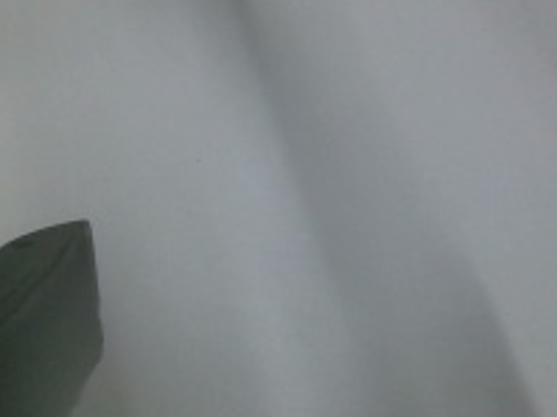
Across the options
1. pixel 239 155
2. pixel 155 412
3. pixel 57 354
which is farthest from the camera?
pixel 239 155

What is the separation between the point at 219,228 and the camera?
0.520ft

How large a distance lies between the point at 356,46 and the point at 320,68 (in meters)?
0.013

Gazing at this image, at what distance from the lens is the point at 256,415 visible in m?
0.142

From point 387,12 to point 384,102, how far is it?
3.0cm

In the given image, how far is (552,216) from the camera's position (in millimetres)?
151

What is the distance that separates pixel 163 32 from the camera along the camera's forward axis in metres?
0.181

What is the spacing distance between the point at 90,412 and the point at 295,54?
0.355 feet

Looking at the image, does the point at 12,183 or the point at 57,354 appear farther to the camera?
the point at 12,183

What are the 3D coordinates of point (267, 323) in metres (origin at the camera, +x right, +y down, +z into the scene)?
(-0.002, 0.028, 0.149)

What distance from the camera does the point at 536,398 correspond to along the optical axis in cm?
13.7

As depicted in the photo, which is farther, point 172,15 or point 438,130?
point 172,15

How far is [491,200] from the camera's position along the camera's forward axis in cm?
15.4

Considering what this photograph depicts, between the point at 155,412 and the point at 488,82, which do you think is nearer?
the point at 155,412

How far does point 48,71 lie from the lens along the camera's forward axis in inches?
7.09

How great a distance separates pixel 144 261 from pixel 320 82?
0.224ft

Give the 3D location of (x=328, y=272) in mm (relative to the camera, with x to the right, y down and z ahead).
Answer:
(13, 16, 152)

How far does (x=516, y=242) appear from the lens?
150 millimetres

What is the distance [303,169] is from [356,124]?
0.019 m

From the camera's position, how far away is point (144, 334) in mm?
151

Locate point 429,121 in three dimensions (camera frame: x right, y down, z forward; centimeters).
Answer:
(4.1, -2.4, 16.3)

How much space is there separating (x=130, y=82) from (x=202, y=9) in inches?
1.23

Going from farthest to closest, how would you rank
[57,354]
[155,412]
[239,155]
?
[239,155], [155,412], [57,354]
